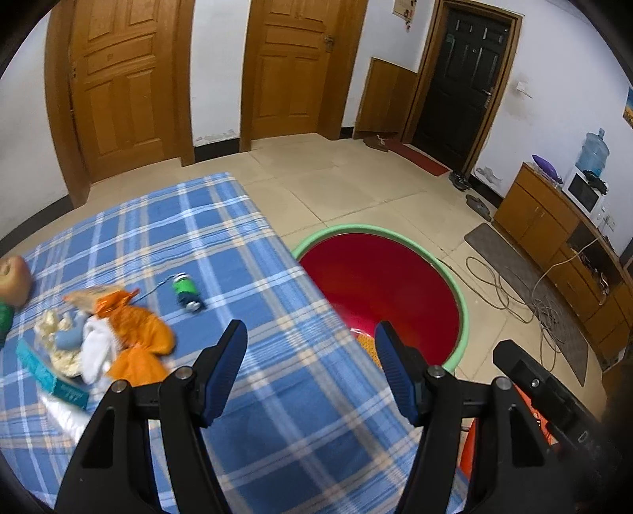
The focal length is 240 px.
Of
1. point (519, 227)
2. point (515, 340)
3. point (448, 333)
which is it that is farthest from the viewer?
point (519, 227)

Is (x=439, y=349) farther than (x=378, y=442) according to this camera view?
Yes

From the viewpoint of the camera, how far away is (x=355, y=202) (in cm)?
139.6

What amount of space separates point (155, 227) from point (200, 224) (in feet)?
0.22

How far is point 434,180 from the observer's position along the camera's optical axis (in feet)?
6.19

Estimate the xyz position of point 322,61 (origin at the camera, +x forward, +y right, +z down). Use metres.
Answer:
(1.601, 0.075, -1.751)

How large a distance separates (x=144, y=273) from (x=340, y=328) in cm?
21.8

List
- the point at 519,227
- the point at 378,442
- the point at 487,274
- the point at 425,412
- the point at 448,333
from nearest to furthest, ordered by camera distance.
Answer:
the point at 425,412, the point at 378,442, the point at 448,333, the point at 487,274, the point at 519,227

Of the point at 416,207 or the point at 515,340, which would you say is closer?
the point at 515,340

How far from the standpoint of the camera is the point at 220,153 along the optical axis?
61.81 inches

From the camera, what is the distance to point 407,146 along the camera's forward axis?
2.39m

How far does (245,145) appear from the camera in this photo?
1644mm

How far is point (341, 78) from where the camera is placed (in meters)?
1.66

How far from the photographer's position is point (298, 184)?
4.722 ft

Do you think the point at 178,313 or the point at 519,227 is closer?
the point at 178,313

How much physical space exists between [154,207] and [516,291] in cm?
168.2

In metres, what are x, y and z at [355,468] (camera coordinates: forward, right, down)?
(0.134, 0.032, 0.158)

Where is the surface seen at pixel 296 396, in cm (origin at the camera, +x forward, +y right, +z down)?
(17.1, -1.4, 10.7)

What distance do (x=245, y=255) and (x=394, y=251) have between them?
8.71 inches

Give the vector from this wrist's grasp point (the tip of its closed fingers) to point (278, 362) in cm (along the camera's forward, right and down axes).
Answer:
(5.9, -2.9, 4.9)

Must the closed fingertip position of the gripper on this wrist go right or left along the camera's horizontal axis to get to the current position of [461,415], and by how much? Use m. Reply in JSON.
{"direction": "right", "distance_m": 0.044}

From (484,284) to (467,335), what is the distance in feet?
3.75

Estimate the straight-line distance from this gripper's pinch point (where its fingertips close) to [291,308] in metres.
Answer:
0.10

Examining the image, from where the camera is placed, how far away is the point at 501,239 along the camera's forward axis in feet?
4.70

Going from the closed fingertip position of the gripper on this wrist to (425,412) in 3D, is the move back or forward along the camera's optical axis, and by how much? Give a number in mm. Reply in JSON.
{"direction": "back", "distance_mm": 70}

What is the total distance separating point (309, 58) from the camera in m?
1.52

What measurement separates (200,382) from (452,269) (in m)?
1.29
